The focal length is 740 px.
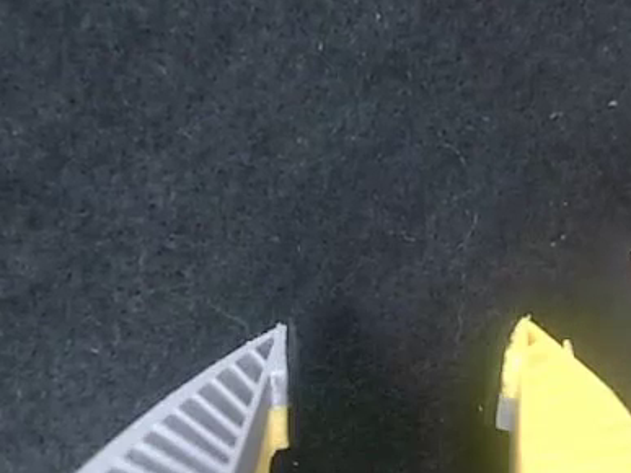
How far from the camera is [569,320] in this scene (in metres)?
0.136

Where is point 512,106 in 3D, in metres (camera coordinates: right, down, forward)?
(0.036, -0.024, 0.133)

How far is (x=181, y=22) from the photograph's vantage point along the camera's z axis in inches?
5.15

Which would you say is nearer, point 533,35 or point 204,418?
point 204,418

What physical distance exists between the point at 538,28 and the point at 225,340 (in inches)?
3.14

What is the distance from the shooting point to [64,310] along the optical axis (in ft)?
0.434

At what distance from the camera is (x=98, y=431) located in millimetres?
133

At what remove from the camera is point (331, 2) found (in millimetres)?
131

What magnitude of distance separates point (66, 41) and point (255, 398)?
0.069 metres

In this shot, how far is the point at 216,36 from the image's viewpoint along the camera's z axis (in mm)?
131

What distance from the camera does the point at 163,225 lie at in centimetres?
13.2

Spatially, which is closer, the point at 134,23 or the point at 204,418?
the point at 204,418

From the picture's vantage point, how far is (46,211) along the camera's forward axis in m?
0.132

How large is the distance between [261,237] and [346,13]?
4.2 cm

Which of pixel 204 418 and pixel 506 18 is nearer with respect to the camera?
pixel 204 418

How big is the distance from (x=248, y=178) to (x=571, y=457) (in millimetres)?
71

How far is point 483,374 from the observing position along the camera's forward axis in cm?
13.5

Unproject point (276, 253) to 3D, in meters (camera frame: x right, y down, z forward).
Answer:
(-0.007, 0.003, 0.133)

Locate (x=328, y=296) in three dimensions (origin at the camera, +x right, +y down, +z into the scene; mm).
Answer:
(2, 11, 134)

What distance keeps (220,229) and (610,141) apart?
73mm
